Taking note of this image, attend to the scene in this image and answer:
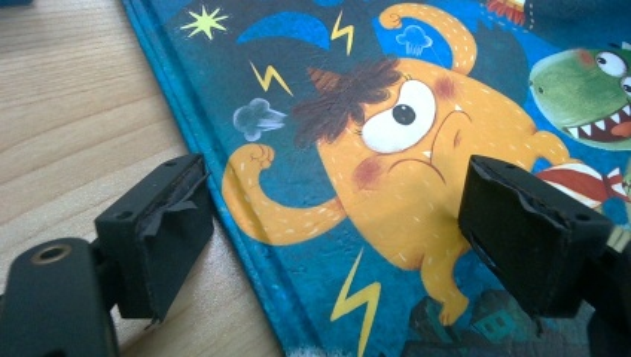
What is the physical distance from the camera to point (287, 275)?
0.086 metres

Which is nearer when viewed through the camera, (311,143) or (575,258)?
(575,258)

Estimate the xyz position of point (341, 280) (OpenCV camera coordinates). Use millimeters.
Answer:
(7, 28, 88)

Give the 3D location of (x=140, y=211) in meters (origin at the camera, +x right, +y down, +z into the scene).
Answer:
(-0.033, 0.006, 0.061)

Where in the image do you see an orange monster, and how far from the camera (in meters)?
(395,156), 0.106 meters

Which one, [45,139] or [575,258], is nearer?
[575,258]

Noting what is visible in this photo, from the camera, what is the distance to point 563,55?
0.452ft

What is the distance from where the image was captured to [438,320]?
0.291 ft

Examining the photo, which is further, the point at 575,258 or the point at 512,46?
the point at 512,46

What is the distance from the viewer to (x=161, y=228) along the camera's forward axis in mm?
64

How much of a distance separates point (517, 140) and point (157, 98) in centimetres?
13.1

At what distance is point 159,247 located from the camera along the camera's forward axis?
0.209ft

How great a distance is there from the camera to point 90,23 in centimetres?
12.4

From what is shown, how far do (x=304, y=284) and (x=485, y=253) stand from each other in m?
0.049

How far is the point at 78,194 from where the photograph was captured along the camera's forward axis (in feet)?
0.310

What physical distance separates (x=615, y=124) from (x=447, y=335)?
108 millimetres

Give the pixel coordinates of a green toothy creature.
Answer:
(588, 95)

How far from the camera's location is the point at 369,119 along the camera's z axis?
4.33 inches

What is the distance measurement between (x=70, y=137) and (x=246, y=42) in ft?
0.213
